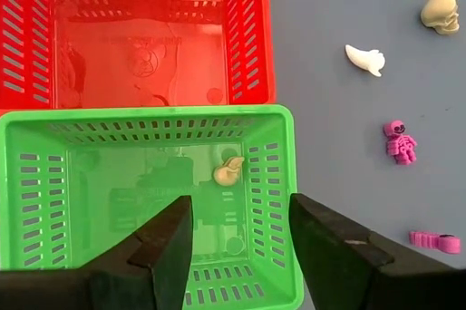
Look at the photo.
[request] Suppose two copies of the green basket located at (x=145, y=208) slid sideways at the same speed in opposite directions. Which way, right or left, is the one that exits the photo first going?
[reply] Left.
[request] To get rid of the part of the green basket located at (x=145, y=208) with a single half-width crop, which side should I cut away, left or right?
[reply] Left.
